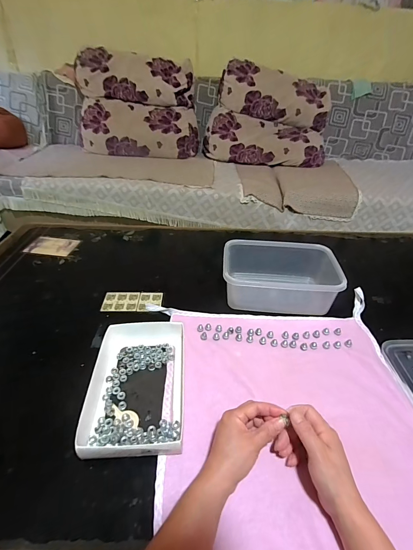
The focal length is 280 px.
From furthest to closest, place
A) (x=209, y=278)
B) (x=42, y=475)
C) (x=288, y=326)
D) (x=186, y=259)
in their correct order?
(x=186, y=259), (x=209, y=278), (x=288, y=326), (x=42, y=475)

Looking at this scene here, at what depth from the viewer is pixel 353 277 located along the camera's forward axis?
742mm

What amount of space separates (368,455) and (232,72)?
1.773 metres

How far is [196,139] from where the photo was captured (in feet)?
5.383

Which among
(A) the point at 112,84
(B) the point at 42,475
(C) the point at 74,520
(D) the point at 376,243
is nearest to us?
(C) the point at 74,520

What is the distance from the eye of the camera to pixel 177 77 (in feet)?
4.870

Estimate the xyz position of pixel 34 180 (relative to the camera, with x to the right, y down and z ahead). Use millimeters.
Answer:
(-754, -414, 1240)

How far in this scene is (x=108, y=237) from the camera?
82.6 cm

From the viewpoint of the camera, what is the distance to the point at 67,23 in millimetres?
1504

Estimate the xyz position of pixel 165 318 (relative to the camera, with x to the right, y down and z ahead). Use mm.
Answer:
(-83, 88, 573)

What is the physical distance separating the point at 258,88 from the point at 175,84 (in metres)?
0.453

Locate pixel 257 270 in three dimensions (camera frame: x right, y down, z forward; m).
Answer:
(0.133, -0.013, 0.736)

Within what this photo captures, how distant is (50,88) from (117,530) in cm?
201.6

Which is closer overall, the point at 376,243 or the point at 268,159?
the point at 376,243

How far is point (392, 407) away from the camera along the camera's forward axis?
43.0 centimetres

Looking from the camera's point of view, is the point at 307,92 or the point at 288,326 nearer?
the point at 288,326

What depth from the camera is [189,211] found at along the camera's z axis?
4.281 feet

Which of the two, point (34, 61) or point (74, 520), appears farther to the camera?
point (34, 61)

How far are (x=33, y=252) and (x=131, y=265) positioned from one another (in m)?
0.257

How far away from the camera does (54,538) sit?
309 millimetres

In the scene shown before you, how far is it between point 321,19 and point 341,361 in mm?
2106

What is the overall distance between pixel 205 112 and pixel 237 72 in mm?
295

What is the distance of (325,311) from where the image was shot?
586 millimetres
